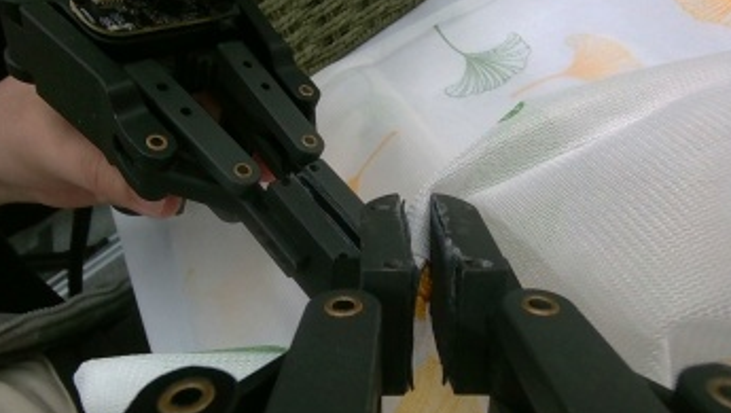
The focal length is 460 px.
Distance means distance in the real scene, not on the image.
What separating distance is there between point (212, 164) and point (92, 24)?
52 millimetres

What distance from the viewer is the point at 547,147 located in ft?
0.47

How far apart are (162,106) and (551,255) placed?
4.76 inches

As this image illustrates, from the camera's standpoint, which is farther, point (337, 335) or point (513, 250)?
point (513, 250)

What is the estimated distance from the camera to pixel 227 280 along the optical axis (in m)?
0.23

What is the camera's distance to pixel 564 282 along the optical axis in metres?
0.14

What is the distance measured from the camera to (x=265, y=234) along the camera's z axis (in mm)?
136

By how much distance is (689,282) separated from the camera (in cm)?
13.2

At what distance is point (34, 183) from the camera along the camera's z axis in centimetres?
18.9

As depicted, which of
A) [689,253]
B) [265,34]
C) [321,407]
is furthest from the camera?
[265,34]

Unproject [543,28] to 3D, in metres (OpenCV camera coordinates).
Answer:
(0.102, -0.101, 0.259)

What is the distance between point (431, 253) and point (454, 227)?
12 mm

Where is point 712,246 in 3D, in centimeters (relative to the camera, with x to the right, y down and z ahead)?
(10.5, 1.2, 13.3)

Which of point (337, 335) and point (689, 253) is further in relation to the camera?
point (689, 253)

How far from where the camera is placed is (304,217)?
0.419 feet

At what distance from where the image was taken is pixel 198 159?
13.2 centimetres

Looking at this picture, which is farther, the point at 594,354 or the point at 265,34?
the point at 265,34

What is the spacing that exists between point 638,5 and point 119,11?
24.9cm

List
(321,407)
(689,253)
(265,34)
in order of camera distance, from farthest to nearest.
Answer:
(265,34), (689,253), (321,407)

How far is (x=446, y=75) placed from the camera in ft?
0.87

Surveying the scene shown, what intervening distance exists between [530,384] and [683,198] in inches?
4.38

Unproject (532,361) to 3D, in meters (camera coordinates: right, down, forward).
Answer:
(0.022, 0.021, 0.060)

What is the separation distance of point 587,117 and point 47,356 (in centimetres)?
34.4
